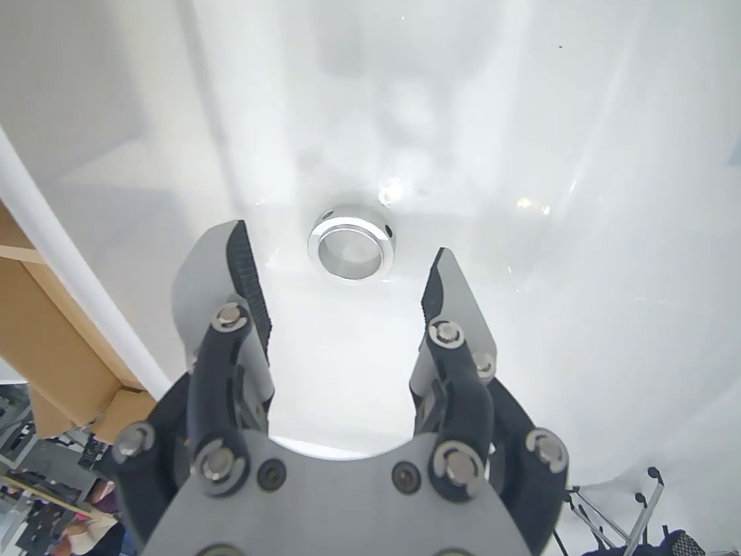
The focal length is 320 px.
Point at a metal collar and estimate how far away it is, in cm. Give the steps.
Pixel: (352, 241)
Edges: (308, 236), (395, 249)
Apparent span = √((395 − 308)² + (249 − 236)²) = 88 px
Physical span ≈ 4.8 cm
Distance from the camera = focal length × physical span / apparent span = 320 × 4.8 / 88 = 17.5 cm
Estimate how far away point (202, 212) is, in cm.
20.2
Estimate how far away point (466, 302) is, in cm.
10.3
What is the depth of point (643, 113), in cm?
11.9
